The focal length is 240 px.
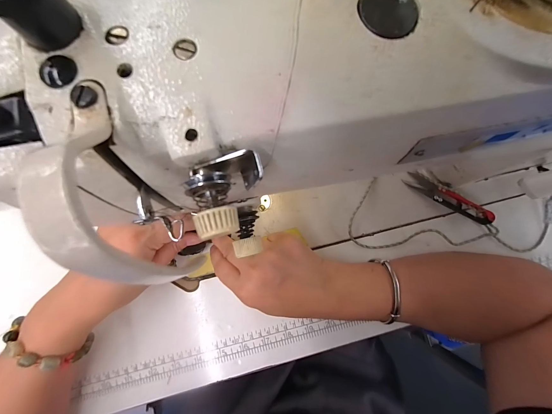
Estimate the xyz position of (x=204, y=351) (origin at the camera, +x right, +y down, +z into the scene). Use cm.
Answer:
(-8.0, 16.3, 27.2)

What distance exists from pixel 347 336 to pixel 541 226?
10.80 inches

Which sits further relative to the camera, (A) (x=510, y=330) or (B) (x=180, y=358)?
(B) (x=180, y=358)

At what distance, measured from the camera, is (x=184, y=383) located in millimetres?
264

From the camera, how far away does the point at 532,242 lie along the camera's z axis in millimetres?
288

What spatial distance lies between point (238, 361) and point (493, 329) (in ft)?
0.82

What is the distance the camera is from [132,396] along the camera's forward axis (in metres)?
0.26

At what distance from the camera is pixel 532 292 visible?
0.22 m

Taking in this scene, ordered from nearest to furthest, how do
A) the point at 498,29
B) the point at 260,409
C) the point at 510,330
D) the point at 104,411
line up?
the point at 498,29, the point at 510,330, the point at 104,411, the point at 260,409

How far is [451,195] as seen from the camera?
29.7 centimetres

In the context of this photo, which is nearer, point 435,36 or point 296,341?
point 435,36

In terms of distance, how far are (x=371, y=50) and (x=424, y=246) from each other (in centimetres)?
27.4

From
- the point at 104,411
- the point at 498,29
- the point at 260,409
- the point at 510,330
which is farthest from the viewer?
the point at 260,409

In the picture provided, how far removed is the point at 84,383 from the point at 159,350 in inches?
3.23

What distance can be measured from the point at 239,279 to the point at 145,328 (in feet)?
0.47

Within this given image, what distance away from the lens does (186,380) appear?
0.872ft

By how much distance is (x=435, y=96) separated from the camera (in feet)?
0.28

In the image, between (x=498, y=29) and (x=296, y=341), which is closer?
(x=498, y=29)

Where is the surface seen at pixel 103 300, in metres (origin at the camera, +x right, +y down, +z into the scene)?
(-0.148, 0.080, 0.209)

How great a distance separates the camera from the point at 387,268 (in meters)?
0.24

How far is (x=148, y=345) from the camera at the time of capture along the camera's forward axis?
0.891 feet

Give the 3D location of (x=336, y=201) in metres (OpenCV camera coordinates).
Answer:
(0.075, -0.006, 0.300)
